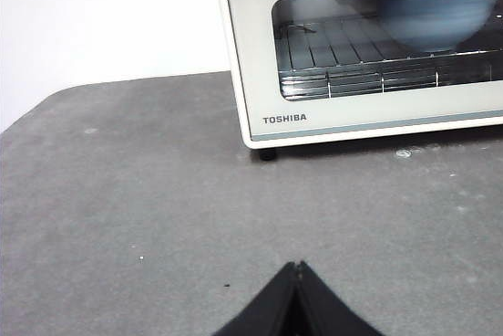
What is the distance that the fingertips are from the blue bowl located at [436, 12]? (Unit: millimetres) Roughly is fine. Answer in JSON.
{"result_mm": 316}
